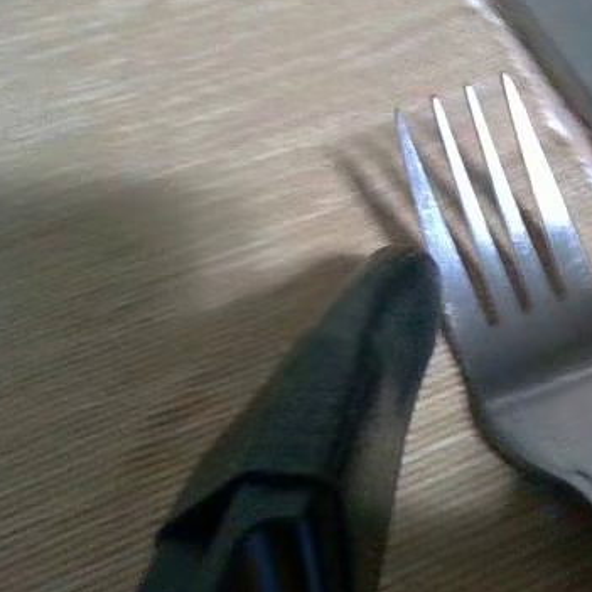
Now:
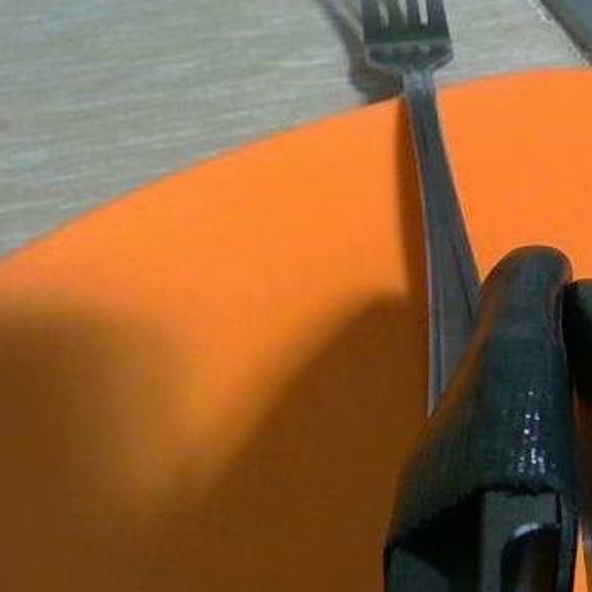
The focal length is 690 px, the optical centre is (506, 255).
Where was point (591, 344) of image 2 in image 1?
on the gripper
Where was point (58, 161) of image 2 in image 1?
out of view
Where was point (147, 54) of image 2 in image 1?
out of view
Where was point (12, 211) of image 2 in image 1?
out of view
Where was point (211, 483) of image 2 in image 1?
out of view
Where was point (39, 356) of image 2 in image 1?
out of view
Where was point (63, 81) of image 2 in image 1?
out of view
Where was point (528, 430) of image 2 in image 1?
on the gripper
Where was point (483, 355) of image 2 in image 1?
on the gripper
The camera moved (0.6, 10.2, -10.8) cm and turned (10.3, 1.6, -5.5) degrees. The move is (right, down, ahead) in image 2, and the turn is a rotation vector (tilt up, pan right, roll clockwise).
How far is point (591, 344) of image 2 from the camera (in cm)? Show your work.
Match in image 1: it moves with the camera, so can't triangulate
Depth by eye ≈ 7.9 cm
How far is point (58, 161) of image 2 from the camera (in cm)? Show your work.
Match in image 1: out of view, so can't triangulate
Depth by eye ≈ 18.0 cm
